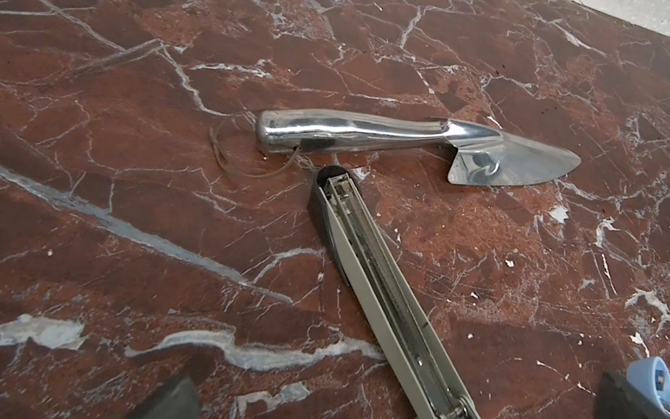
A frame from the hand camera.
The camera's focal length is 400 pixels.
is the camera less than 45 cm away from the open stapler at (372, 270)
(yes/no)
Yes.
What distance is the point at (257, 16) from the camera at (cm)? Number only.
34.3
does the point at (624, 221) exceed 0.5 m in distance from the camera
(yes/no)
No.
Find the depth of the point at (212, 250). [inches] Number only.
9.5
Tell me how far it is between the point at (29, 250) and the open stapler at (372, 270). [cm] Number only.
16.7
